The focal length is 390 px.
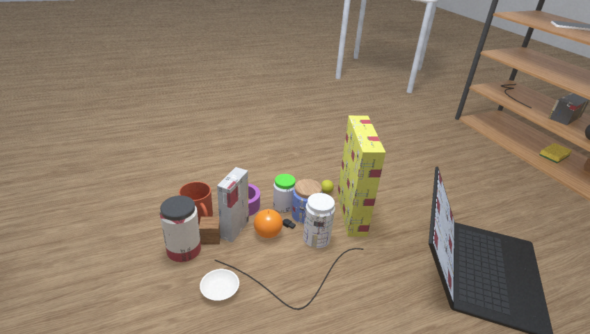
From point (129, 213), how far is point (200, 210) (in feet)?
0.729

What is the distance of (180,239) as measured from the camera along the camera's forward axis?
921mm

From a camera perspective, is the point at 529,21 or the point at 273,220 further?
the point at 529,21

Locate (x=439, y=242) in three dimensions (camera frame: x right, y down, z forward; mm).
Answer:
(328, 171, 883)

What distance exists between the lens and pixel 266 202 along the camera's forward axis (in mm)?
1186

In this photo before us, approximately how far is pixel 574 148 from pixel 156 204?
1614 millimetres

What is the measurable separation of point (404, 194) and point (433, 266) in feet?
0.987

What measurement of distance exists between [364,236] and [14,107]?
4.950 ft

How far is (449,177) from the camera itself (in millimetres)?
1353

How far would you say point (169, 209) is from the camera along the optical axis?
2.970 feet

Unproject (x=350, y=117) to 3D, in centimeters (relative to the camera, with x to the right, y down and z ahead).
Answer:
(15.3, -13.8, 107.5)

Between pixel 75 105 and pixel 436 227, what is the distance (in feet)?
4.983

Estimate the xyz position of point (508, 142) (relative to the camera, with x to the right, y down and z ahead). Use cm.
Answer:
(86.4, -9.7, 157.1)

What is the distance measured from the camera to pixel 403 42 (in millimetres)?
2721

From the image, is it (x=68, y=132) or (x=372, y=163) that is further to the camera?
(x=68, y=132)

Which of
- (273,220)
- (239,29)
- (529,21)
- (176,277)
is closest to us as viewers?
(176,277)

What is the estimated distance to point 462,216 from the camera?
3.876 feet

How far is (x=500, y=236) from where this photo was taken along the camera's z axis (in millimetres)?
1101

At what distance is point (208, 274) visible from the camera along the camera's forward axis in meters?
0.921

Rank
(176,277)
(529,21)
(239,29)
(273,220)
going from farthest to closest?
(239,29) → (529,21) → (273,220) → (176,277)

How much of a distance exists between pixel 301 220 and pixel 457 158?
71.6cm

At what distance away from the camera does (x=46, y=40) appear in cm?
233.4
